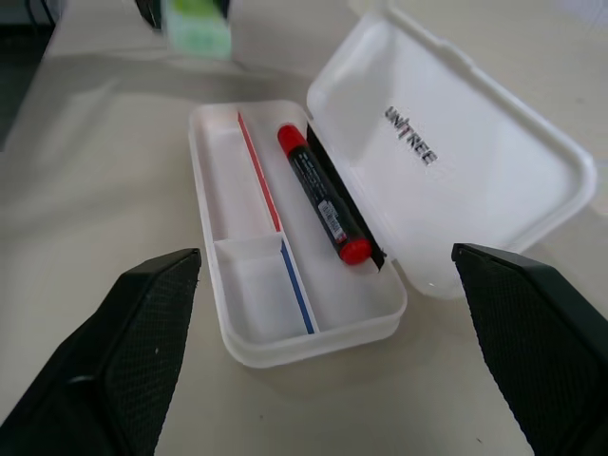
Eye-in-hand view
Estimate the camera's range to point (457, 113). The depth is 17.9 centimetres.
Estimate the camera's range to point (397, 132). The depth is 20.6 centimetres.
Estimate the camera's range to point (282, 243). The depth is 20.4 centimetres.
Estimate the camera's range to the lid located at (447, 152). The depth is 17.8 centimetres.
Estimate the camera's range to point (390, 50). The depth is 22.4 centimetres.
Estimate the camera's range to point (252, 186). The depth is 24.9 centimetres.
